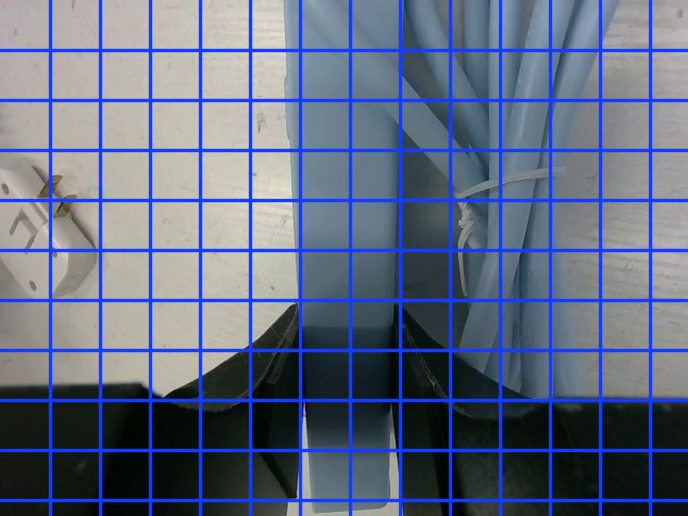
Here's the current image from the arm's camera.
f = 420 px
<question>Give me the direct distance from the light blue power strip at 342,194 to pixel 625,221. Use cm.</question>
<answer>Around 7.8 cm, point to point.</answer>
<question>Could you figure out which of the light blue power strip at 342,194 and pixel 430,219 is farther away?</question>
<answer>I'd go with pixel 430,219.</answer>
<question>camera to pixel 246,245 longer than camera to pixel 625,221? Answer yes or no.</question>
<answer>yes</answer>
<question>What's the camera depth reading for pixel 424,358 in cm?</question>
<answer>Maybe 9.6 cm.</answer>
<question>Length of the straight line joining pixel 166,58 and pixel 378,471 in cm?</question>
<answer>Around 16.1 cm, point to point.</answer>
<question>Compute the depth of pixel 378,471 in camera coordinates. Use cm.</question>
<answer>Roughly 13.4 cm from the viewpoint.</answer>
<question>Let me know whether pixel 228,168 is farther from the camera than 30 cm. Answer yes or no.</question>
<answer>no</answer>
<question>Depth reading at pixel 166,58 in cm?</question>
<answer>Somewhere near 15.2 cm.</answer>
